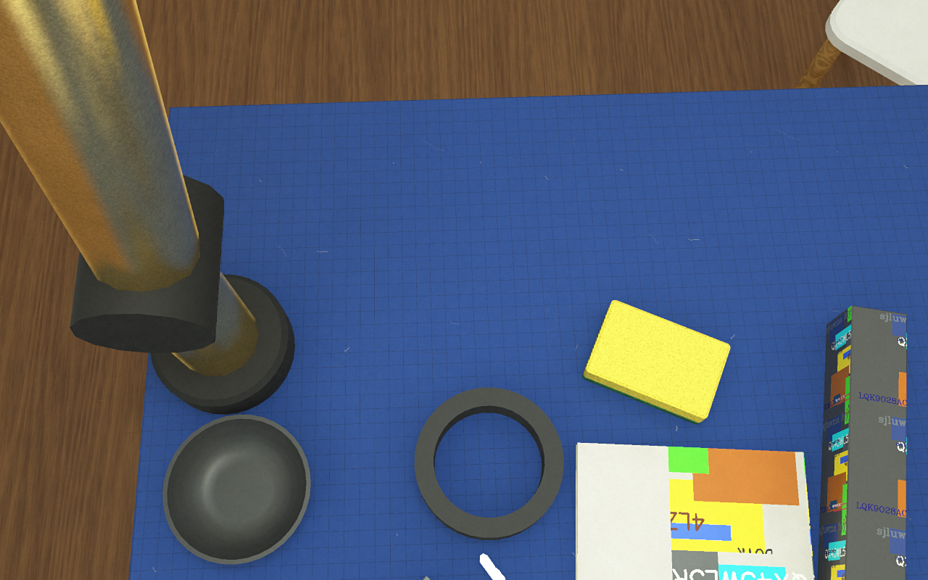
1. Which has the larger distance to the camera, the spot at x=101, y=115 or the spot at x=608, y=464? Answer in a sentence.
Checking the spot at x=101, y=115 against the spot at x=608, y=464, the farther from the camera turns out to be the spot at x=608, y=464.
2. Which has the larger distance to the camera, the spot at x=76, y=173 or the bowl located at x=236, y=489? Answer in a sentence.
Checking the spot at x=76, y=173 against the bowl located at x=236, y=489, the farther from the camera turns out to be the bowl located at x=236, y=489.
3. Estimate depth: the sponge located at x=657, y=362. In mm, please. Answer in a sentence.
The scene depth at the sponge located at x=657, y=362 is 627mm.
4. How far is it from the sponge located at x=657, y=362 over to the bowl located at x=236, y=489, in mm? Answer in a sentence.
The actual distance between the sponge located at x=657, y=362 and the bowl located at x=236, y=489 is close to 308mm.
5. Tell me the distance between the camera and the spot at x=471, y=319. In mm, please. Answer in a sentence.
The spot at x=471, y=319 sits 664mm from the camera.
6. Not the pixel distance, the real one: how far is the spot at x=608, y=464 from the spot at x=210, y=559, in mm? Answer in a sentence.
The distance from the spot at x=608, y=464 to the spot at x=210, y=559 is 275mm.
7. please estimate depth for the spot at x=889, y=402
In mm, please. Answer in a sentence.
The distance between the camera and the spot at x=889, y=402 comes out to 595mm.
